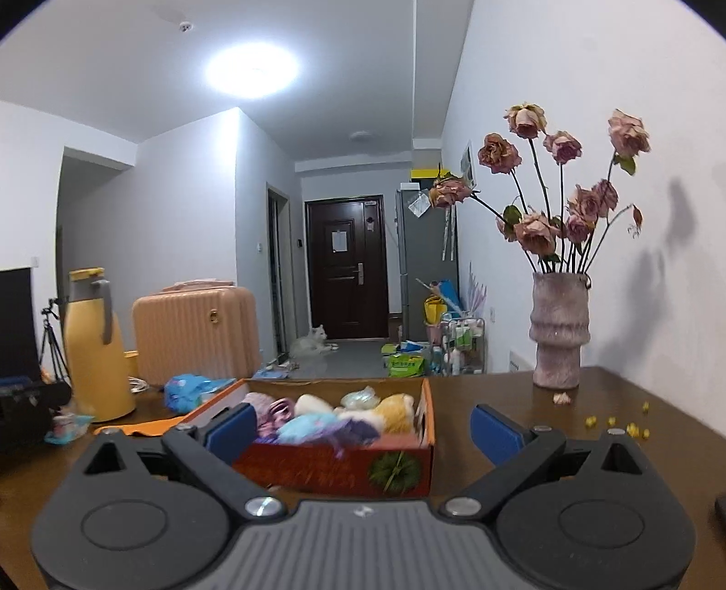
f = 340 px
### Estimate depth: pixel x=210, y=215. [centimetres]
about 287 cm

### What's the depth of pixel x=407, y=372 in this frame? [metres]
about 2.92 m

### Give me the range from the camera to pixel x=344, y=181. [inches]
about 194 in

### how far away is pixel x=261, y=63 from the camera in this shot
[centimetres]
about 219 cm

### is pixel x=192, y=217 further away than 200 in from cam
no

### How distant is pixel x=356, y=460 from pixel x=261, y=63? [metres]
about 2.89 m

